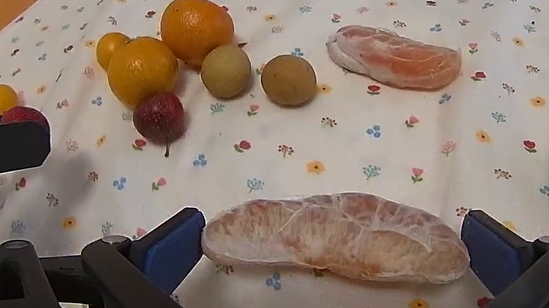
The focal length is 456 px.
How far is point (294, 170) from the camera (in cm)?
20.3
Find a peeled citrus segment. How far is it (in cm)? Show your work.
Position in the image: (340, 240)
Opposite edges: (332, 275), (342, 192)
Size in the image = √((342 - 332)² + (275 - 192)²) = 84 px
Real size ≈ 2.5 cm
Distance = focal length · real size / size in the image = 456 · 2.5 / 84 = 13.6 cm
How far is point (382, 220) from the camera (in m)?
0.131
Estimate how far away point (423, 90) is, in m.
0.235
